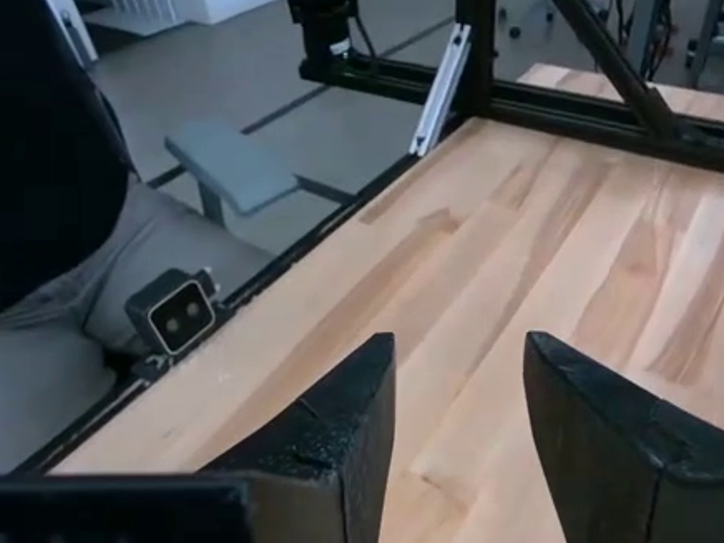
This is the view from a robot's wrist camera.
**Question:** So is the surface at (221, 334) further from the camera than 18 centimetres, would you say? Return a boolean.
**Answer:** True

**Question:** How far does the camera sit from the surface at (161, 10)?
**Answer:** Roughly 417 centimetres from the viewpoint.

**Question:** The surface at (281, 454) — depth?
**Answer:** Roughly 6 centimetres from the viewpoint.

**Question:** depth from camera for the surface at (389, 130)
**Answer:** The camera is 268 centimetres from the surface at (389, 130).

